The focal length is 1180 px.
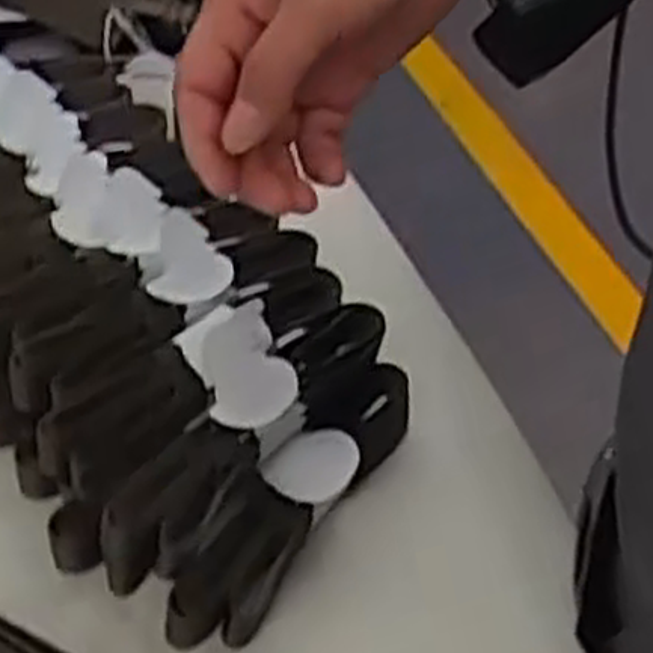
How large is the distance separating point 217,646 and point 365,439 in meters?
0.140

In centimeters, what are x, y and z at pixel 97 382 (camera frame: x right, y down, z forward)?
(-11.9, 2.9, 61.0)

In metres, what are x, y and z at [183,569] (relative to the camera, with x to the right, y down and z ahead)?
(-0.071, 0.120, 0.576)

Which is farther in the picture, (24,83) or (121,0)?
(121,0)

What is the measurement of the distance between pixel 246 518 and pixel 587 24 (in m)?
0.285

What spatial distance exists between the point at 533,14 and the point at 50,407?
1.007ft

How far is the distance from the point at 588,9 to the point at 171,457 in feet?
0.914

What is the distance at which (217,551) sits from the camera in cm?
58.4

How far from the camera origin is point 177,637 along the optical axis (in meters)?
0.581

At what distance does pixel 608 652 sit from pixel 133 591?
24.1cm

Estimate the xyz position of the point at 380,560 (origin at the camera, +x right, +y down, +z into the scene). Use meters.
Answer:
(0.030, 0.131, 0.655)

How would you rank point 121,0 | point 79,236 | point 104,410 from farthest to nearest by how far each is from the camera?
point 121,0 > point 79,236 > point 104,410

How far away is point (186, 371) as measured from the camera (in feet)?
2.064

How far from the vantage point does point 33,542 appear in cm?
64.2

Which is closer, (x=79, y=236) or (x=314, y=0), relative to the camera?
(x=314, y=0)

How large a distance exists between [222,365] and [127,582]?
12.1cm

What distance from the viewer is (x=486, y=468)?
28.73 inches

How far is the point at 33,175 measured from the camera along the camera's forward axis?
731 mm

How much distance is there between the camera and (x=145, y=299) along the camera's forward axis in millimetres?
650

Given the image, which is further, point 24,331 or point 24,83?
point 24,83

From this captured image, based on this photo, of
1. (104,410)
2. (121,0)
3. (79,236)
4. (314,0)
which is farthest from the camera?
(121,0)

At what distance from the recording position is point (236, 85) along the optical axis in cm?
44.3

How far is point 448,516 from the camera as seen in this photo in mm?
686
